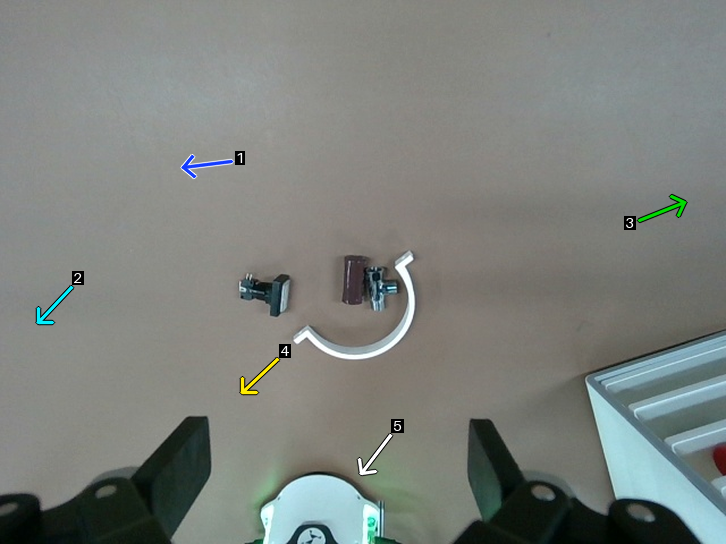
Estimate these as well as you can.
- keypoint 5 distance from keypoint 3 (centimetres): 60.3
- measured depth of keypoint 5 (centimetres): 69.3
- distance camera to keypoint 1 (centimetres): 55.1
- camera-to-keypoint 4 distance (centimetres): 64.7
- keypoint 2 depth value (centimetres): 60.9
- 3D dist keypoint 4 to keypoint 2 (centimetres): 29.9
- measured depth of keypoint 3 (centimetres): 57.3
